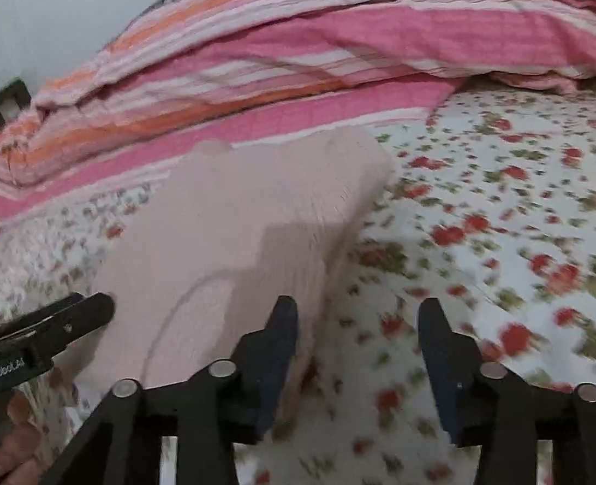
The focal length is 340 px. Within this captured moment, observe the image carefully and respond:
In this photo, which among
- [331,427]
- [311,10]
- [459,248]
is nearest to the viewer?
[331,427]

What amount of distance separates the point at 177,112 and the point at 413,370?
46.5 cm

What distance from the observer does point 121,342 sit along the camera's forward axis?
163 millimetres

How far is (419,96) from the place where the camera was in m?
0.352

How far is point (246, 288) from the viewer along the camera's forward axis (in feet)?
0.505

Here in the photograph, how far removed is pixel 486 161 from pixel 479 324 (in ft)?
0.548

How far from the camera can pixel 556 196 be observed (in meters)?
0.195

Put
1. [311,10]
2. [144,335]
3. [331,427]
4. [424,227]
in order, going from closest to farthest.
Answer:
[331,427] → [144,335] → [424,227] → [311,10]

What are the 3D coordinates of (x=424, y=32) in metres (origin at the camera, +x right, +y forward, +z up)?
(0.134, 0.305, 0.237)

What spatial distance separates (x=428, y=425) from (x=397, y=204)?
169 millimetres

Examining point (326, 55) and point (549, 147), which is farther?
point (326, 55)

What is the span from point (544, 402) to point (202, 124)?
50.8 centimetres

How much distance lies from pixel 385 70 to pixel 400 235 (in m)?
0.245

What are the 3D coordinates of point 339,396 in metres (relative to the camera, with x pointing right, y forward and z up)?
(0.017, 0.149, -0.074)

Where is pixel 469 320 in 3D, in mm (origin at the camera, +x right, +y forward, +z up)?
(86, 153, -41)

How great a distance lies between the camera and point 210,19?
367 millimetres

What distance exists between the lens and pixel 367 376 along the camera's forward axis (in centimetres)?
15.1

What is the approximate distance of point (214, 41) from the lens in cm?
38.2

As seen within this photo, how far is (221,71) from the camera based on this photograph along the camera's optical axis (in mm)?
400

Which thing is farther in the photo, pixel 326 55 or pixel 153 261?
pixel 326 55

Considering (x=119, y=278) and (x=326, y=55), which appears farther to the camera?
(x=326, y=55)

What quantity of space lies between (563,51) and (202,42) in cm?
46.5

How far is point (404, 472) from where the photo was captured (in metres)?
0.112
